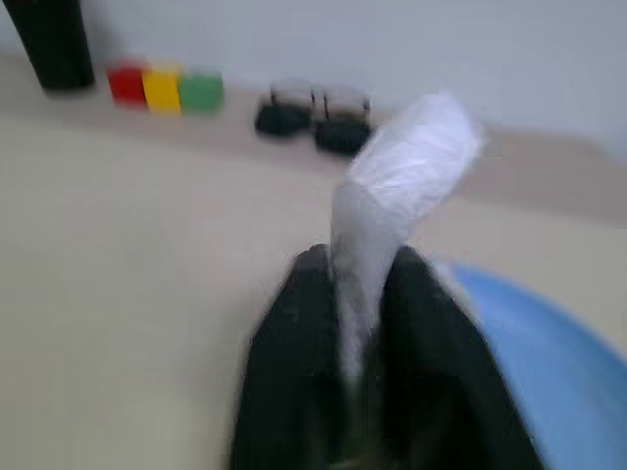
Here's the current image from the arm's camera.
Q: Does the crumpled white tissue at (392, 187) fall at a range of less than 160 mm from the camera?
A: yes
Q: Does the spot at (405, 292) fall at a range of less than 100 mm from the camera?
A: yes
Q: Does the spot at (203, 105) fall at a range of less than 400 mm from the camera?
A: no
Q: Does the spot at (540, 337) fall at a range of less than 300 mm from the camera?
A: yes
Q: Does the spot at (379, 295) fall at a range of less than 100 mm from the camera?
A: yes
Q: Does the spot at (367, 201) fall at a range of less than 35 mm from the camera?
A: no
